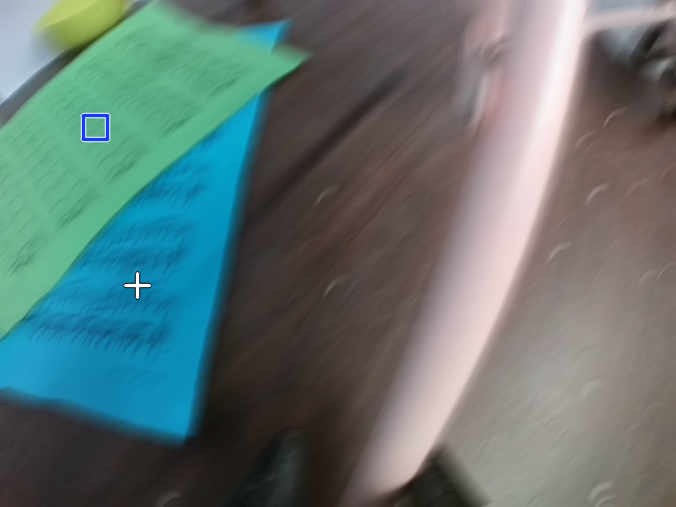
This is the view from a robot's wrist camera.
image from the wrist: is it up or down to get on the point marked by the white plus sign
up
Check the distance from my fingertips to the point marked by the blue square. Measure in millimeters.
261 mm
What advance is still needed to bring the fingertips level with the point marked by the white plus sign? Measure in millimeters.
68 mm
